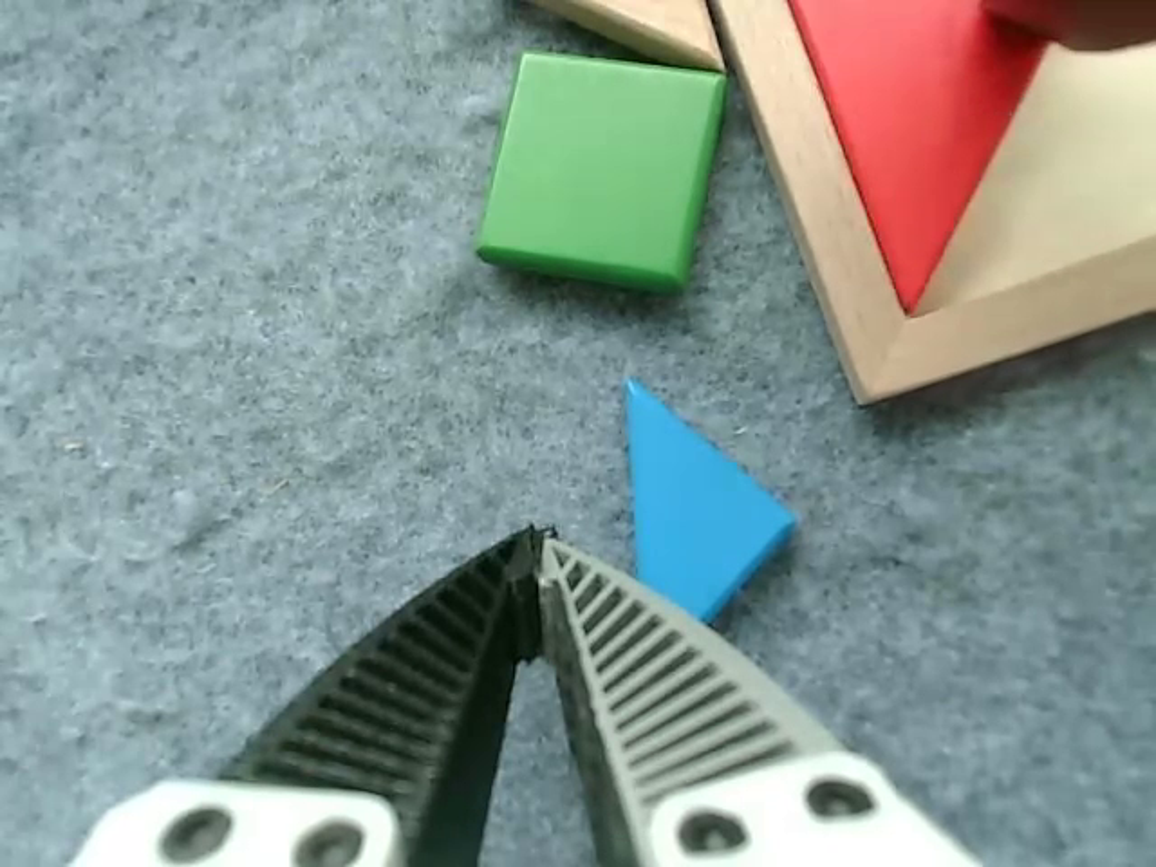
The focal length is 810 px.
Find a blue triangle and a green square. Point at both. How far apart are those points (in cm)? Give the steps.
Blue triangle: pixel (698, 504), depth ≈ 12.6 cm
Green square: pixel (605, 168), depth ≈ 13.2 cm
Offset across the image ≈ 5.6 cm
Depth offset = 13.2 - 12.6 = 0.6 cm
Total distance = √(offset across the image² + depth offset²) = √(5.6² + 0.6²) = 5.6 cm
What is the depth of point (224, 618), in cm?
14.8
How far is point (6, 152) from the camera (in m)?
0.163
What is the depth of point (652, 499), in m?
0.127
